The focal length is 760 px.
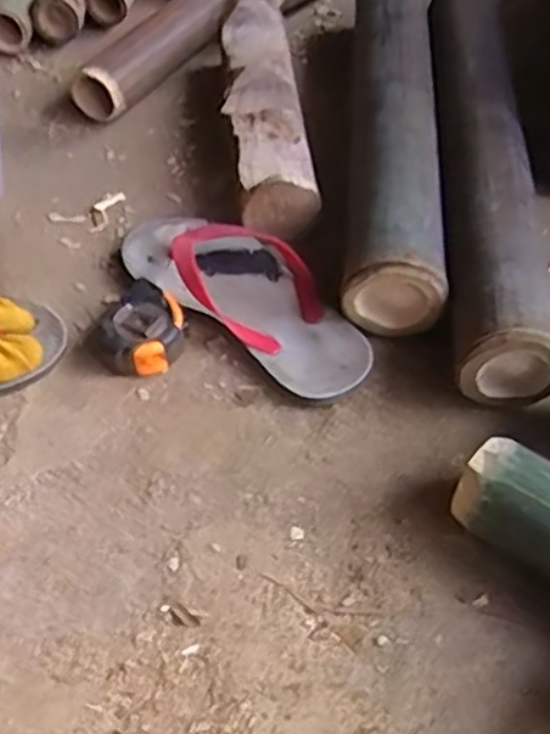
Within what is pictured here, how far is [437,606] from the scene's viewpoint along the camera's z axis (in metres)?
0.452

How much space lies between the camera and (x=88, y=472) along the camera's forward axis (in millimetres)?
527

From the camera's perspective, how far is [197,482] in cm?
51.6

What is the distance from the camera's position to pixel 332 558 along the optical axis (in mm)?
479

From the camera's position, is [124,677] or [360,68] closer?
[124,677]

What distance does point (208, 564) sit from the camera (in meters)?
0.477

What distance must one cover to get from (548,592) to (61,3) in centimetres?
77.2

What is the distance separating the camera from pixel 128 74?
781 millimetres

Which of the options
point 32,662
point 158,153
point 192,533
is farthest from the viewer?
point 158,153

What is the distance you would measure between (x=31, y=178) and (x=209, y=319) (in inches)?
10.05

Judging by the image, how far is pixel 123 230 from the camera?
0.678 meters

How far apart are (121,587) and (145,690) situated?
6.6 cm

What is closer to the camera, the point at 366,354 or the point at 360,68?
the point at 366,354

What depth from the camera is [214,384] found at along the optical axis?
568 millimetres

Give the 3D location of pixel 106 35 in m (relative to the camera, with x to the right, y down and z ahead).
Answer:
(-0.193, -0.381, 0.897)

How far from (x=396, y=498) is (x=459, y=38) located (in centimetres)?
46.5

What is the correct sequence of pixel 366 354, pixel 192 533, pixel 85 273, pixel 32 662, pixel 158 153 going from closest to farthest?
pixel 32 662
pixel 192 533
pixel 366 354
pixel 85 273
pixel 158 153

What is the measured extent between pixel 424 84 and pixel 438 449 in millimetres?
370

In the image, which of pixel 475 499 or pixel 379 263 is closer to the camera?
pixel 475 499

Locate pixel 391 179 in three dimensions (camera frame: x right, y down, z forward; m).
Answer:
(0.092, -0.148, 0.596)

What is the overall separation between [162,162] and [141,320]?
0.235 meters

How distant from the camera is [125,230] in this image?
2.221ft

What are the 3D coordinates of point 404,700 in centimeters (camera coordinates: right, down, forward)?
(7.2, 18.5, 42.0)
